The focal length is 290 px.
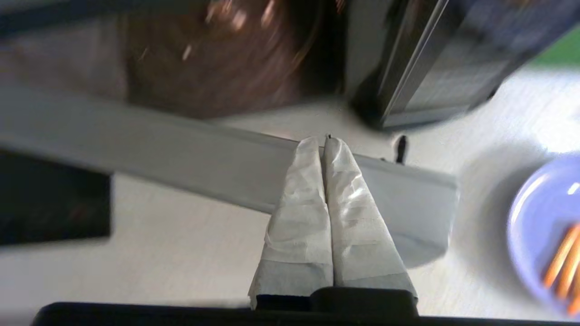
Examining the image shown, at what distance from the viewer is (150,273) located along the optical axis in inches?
16.08

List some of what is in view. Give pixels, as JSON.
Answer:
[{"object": "button panel", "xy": [453, 68]}]

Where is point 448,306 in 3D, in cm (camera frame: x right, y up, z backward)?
(19.3, -17.5, -35.9)

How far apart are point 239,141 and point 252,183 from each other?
22 millimetres

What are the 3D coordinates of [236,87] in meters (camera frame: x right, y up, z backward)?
(-0.070, 0.097, -0.373)

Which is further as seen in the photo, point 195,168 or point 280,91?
point 280,91

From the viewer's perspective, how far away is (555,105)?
0.341 meters

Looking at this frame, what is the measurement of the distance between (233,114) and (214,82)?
0.046m

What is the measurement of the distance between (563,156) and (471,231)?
0.127m

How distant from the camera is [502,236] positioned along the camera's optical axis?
1.143ft

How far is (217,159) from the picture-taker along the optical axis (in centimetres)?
14.3

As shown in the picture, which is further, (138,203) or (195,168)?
(138,203)

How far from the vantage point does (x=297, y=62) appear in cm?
36.4

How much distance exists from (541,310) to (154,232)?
49.7cm

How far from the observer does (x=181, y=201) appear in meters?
0.409

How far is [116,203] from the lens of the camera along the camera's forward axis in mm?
424

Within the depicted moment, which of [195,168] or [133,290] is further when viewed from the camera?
[133,290]

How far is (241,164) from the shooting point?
141 mm
